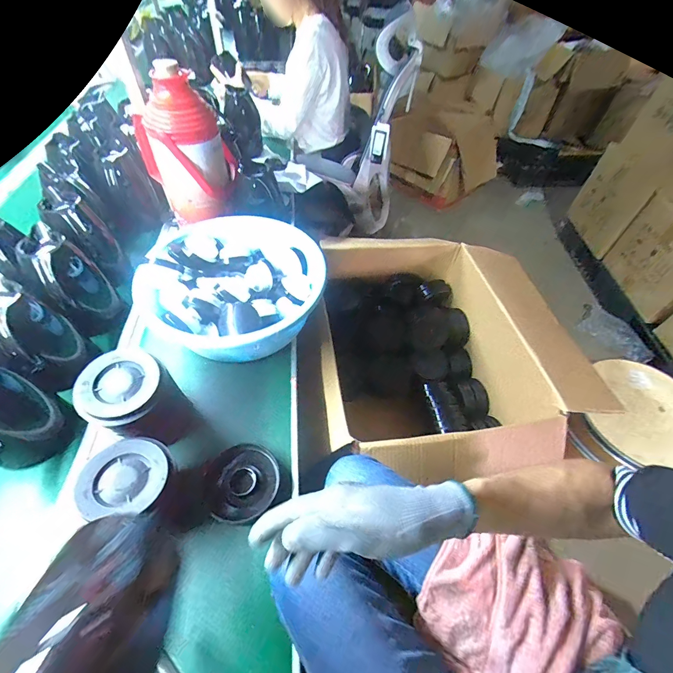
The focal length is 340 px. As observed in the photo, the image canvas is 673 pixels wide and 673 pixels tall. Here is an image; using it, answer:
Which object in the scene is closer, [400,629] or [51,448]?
[400,629]

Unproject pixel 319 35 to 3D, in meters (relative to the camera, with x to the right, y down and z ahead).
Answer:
(-0.053, -0.939, 1.067)

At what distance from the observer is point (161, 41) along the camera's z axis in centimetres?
151.7

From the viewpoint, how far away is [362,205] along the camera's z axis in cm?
137.8

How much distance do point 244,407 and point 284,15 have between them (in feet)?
4.043

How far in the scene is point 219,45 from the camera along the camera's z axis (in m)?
1.545

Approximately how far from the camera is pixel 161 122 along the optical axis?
2.281 feet

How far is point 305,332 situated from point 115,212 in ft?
1.904

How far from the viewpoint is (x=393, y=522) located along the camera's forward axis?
0.885 feet

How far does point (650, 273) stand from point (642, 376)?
3.327 feet

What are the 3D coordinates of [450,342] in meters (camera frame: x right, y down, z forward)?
(0.365, 0.020, 1.091)

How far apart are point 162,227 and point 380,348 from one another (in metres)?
0.754

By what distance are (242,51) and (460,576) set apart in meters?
2.557

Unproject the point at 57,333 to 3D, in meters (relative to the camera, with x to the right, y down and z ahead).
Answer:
(-0.509, -0.006, 0.624)

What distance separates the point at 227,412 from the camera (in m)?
0.653

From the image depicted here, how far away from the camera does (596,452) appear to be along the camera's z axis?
95.3 cm

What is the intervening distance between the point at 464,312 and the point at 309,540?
3.136ft

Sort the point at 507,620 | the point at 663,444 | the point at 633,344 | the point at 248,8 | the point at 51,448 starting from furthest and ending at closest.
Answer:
the point at 248,8 > the point at 633,344 > the point at 663,444 > the point at 51,448 > the point at 507,620

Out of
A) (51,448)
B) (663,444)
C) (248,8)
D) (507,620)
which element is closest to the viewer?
(507,620)

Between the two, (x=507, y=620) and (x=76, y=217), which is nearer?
(x=507, y=620)

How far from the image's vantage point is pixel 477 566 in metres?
0.411

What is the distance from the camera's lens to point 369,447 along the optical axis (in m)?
0.635
